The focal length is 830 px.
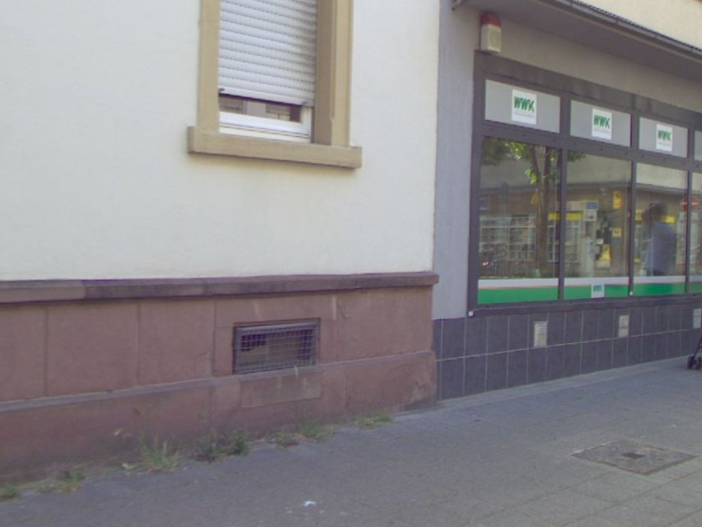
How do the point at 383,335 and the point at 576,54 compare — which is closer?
the point at 383,335

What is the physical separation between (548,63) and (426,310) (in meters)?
2.82

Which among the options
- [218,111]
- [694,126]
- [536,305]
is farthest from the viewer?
[694,126]

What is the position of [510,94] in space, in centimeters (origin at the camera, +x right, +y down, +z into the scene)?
(139, -145, 765)

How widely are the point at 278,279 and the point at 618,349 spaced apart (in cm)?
500

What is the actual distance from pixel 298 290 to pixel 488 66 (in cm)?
295

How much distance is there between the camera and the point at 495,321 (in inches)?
297

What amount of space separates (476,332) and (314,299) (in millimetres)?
2071

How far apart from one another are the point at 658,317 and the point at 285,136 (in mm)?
5833

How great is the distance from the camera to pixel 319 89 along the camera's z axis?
6.06 m

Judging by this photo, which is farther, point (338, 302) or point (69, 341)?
point (338, 302)

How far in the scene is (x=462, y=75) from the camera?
7134mm

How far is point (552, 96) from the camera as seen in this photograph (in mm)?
8139

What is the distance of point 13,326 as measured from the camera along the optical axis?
418cm

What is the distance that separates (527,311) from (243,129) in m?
3.48

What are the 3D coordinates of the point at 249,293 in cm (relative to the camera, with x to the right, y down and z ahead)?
(-66, 19, 537)

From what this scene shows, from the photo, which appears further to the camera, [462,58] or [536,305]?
[536,305]

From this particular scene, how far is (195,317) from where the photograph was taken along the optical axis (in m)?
5.06

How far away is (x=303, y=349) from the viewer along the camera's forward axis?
19.3ft

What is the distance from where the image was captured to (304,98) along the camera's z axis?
5936mm

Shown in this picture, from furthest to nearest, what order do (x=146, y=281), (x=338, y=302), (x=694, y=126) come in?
(x=694, y=126) > (x=338, y=302) > (x=146, y=281)

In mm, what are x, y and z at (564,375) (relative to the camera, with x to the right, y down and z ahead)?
(2005, 1032, 8397)

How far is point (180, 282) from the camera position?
4.92 metres
